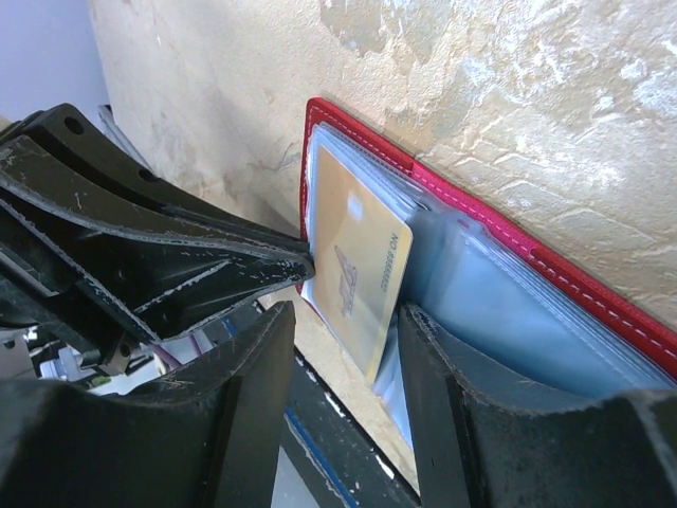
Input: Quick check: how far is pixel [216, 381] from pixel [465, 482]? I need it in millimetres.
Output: roughly 47 mm
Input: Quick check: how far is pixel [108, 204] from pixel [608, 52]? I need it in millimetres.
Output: roughly 162 mm
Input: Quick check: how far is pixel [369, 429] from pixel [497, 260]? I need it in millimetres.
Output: roughly 135 mm
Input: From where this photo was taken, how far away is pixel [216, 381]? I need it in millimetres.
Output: roughly 77 mm
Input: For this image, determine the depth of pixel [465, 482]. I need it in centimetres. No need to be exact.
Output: roughly 7 cm
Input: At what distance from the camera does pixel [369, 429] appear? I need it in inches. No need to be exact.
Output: roughly 8 in
